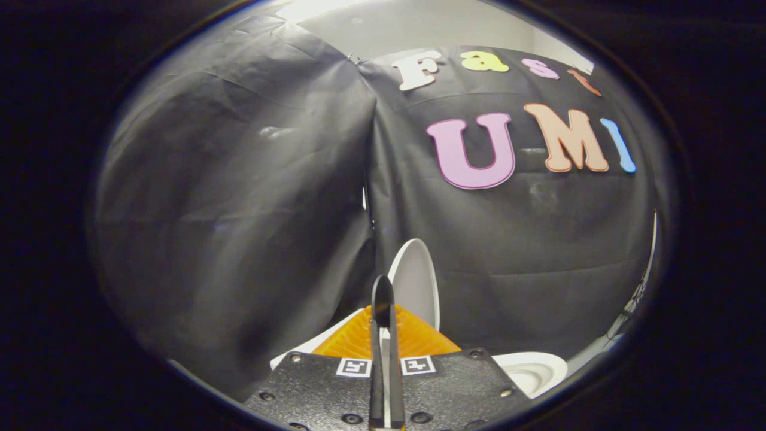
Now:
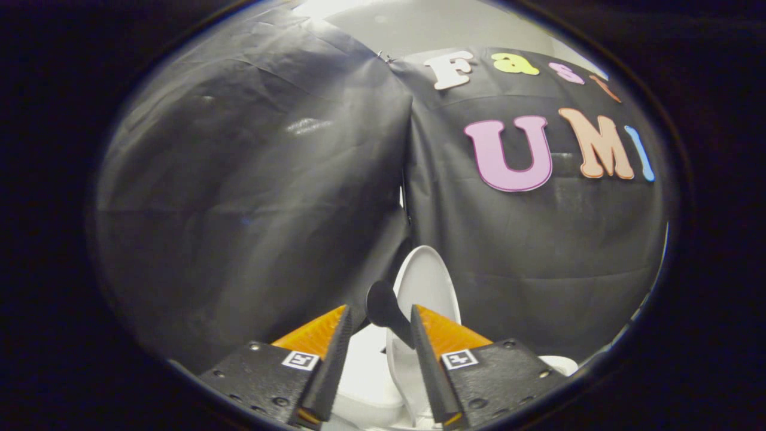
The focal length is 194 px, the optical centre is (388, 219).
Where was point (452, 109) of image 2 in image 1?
[415, 110]
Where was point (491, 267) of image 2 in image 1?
[455, 266]
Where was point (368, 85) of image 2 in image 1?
[333, 90]
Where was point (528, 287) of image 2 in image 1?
[497, 283]
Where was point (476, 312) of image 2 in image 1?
[448, 311]
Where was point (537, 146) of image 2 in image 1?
[500, 143]
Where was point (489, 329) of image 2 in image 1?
[463, 327]
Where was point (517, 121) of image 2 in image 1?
[479, 119]
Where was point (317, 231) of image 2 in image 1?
[276, 237]
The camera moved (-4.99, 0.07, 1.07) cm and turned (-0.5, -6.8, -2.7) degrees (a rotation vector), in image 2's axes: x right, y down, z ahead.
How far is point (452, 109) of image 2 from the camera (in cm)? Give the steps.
Same point in image 1: (415, 110)
Lens distortion: too large to triangulate
Estimated depth ≈ 63.6 cm
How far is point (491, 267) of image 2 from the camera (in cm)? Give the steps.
Same point in image 1: (455, 266)
Lens distortion: too large to triangulate
Estimated depth ≈ 50.0 cm
